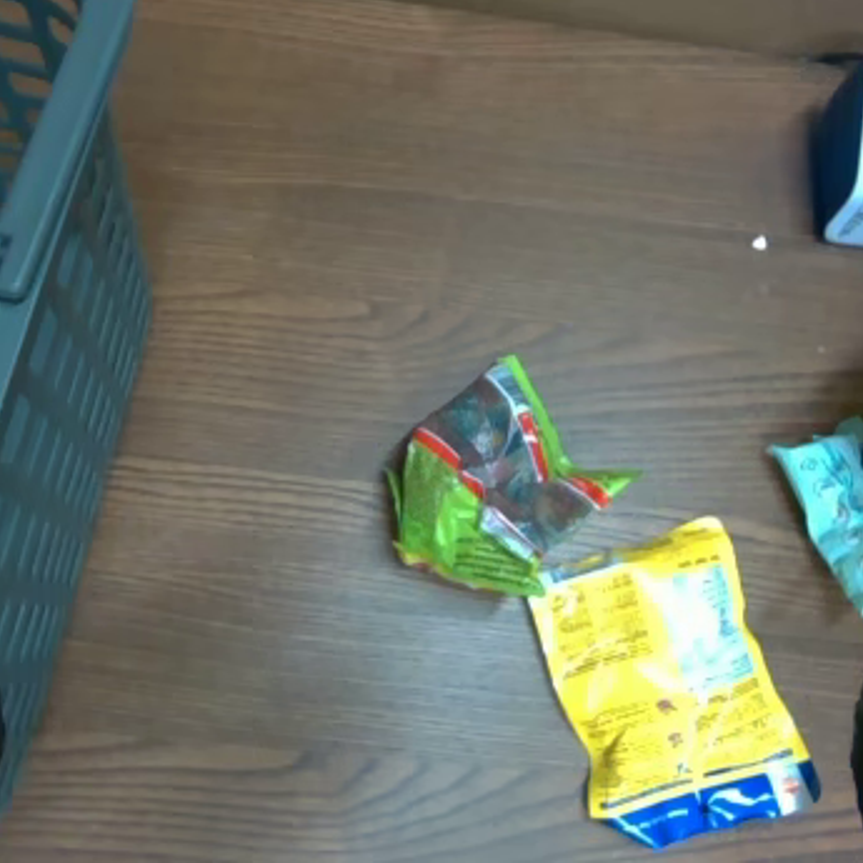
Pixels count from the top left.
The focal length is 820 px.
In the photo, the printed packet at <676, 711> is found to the right of the gripper.
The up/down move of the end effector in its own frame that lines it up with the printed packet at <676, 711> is 0.30 meters down.
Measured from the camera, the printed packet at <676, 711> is 0.48 meters away.
